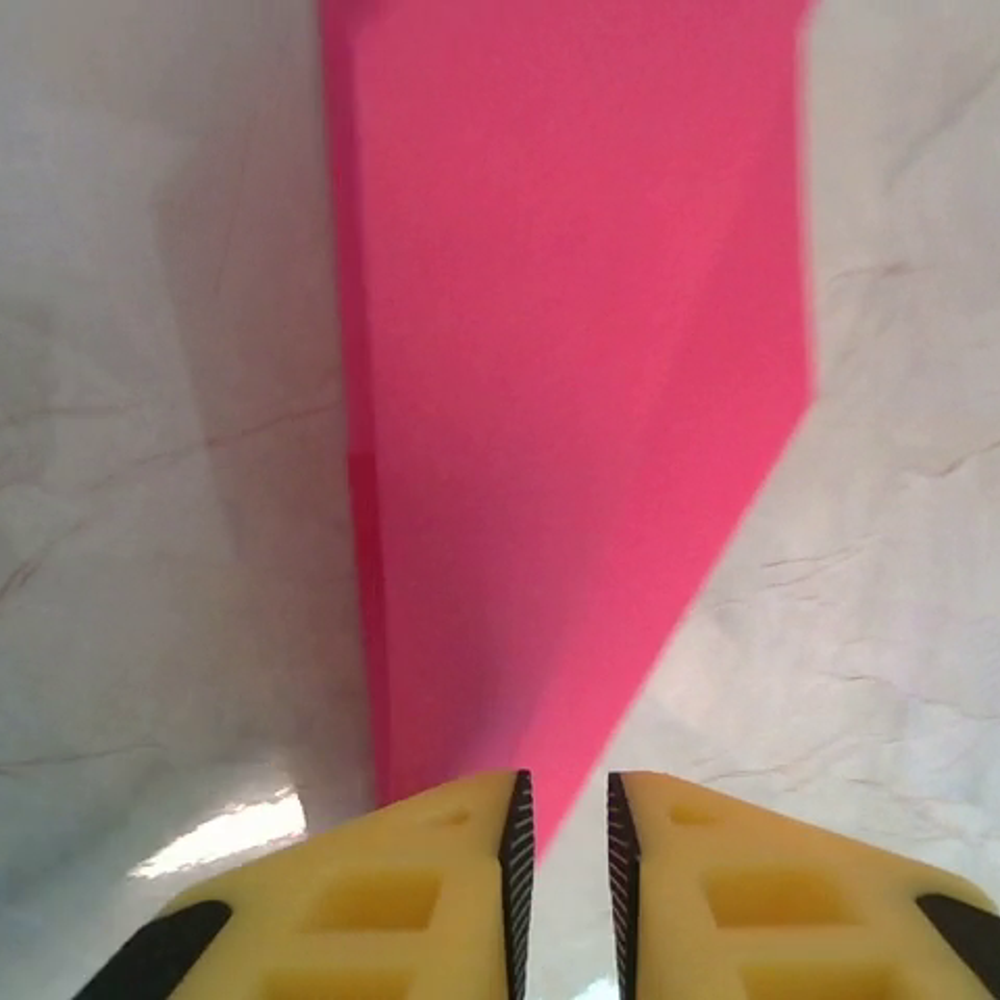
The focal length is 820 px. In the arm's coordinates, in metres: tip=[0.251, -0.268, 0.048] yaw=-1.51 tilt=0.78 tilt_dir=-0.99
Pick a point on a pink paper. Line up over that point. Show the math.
Pink paper: at (567, 217)
Where the gripper would land: (426, 734)
Offset right in the picture: about 0.027 m
Offset up in the picture: about 0.075 m
Picture right, in the arm's axes = (cos(yaw), sin(yaw)) = (cos(-1.51), sin(-1.51)) = (0.061, -0.998)
Picture up, in the arm's axes = (-sin(yaw), cos(yaw)) = (0.998, 0.061)
Move = offset right * picture right + offset up * picture up = 0.027 * (0.061, -0.998) + 0.075 * (0.998, 0.061) = (0.076, -0.022) m
Target = tip + move = (0.251, -0.268) + (0.076, -0.022) = (0.327, -0.290) m
Length of the move = sqrt(0.076^2 + (-0.022)^2) = 0.079 m
Lined up to begin with (within 0.02 m)? 0.079 >= 0.02, so no
